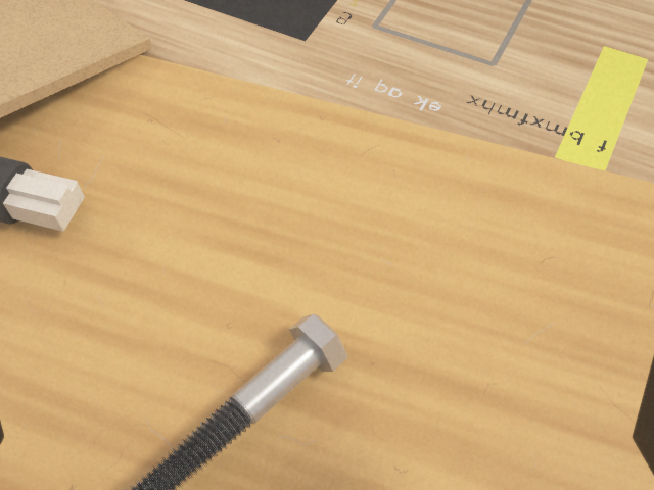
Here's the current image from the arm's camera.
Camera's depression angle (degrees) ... 56 deg
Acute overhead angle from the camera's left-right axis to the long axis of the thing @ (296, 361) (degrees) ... 44 deg
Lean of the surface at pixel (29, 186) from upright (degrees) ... 90 deg
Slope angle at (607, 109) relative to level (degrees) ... 0 deg
